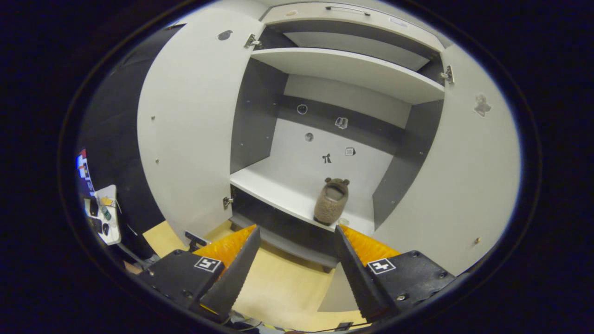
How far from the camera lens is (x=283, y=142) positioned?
644mm

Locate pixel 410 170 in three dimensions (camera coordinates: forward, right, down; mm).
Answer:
(286, 269, 1)

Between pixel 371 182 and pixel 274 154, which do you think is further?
pixel 274 154

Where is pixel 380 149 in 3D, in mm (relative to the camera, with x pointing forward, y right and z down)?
(492, 304, -90)

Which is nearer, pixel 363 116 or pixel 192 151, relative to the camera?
pixel 192 151

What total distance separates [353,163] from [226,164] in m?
0.455

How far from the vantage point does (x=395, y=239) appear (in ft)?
0.711

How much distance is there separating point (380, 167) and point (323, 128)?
0.928 feet

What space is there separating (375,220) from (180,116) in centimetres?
59.2

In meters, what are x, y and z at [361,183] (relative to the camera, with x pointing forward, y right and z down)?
(0.569, 0.254, 0.058)

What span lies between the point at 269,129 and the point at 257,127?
0.302ft

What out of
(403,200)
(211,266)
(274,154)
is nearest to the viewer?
(211,266)

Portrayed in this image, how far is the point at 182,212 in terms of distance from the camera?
294 millimetres

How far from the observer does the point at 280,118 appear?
606mm

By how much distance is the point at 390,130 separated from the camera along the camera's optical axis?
0.452 metres

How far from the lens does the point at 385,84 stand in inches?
11.32

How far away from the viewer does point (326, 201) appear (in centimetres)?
33.1

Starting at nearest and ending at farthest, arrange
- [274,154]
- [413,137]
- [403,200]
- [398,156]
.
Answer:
[403,200]
[413,137]
[398,156]
[274,154]

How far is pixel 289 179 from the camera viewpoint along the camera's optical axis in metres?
0.545

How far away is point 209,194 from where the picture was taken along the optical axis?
38.6cm

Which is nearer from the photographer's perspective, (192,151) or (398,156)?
(192,151)

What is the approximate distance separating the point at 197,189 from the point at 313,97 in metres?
0.542

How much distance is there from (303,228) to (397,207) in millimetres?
391
